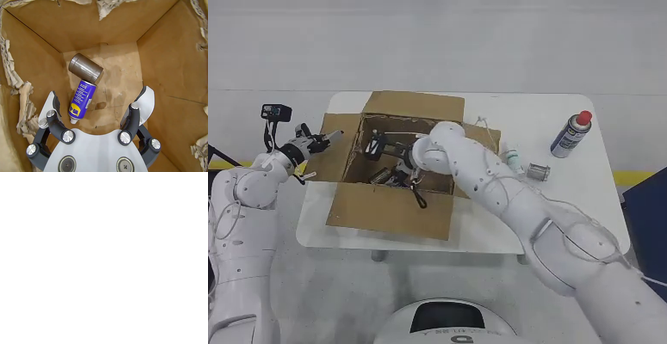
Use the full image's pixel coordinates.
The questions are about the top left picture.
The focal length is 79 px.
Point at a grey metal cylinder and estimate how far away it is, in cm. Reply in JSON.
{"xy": [85, 67], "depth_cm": 16.9}
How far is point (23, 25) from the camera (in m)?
0.100
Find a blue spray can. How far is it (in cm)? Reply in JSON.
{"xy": [82, 101], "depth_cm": 17.9}
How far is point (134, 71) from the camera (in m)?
0.218
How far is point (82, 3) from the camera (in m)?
0.081
